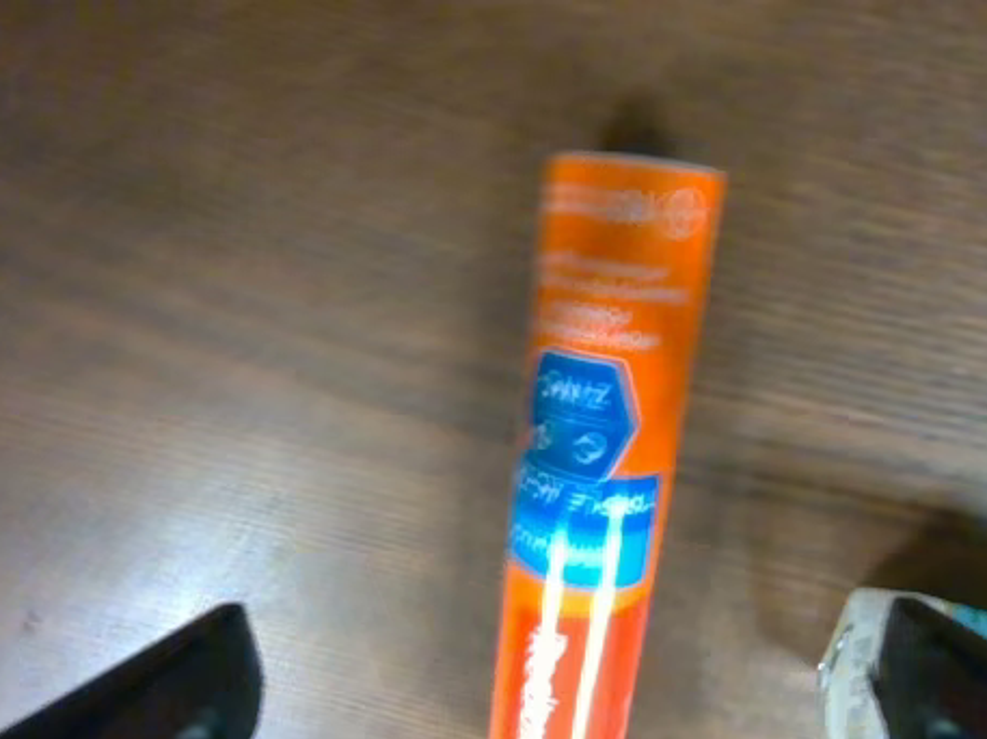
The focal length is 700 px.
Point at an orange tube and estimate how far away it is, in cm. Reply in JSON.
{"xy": [631, 206], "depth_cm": 9.7}
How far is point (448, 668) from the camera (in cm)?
15.8
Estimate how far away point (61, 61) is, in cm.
12.9
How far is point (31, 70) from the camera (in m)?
0.13
